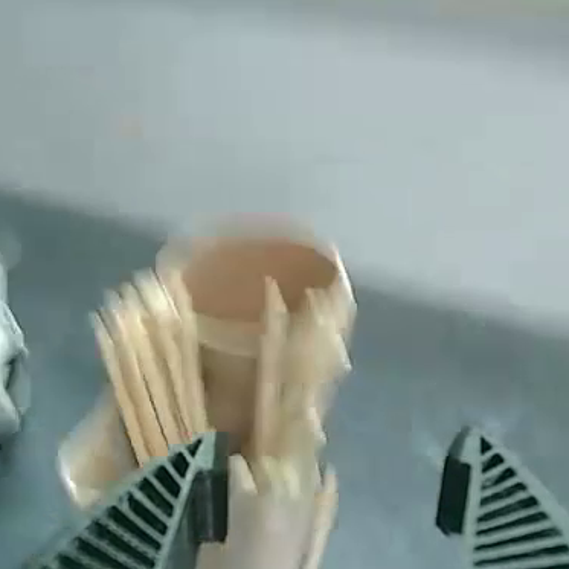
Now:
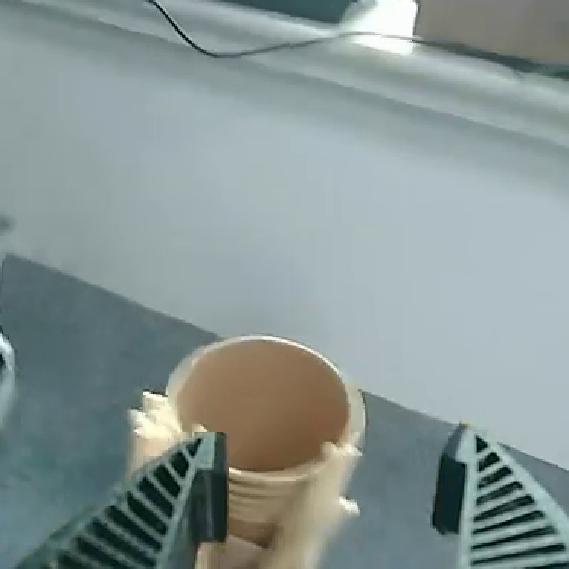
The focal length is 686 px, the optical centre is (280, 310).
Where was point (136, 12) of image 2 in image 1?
out of view
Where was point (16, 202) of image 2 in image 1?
[11, 142]
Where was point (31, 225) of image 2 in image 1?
[30, 163]
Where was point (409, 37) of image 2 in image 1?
out of view
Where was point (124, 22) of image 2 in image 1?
out of view
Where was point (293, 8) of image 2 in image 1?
out of view
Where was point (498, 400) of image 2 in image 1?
[511, 269]
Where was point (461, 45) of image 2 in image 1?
out of view
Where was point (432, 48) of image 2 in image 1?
out of view
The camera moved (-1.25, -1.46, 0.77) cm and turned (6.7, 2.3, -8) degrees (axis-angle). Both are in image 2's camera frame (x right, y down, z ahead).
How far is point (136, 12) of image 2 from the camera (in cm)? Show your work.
Match in image 1: out of view, so can't triangulate
Estimated depth ≈ 49.2 cm
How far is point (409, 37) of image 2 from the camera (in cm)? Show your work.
Match in image 1: out of view, so can't triangulate
Estimated depth ≈ 43.4 cm
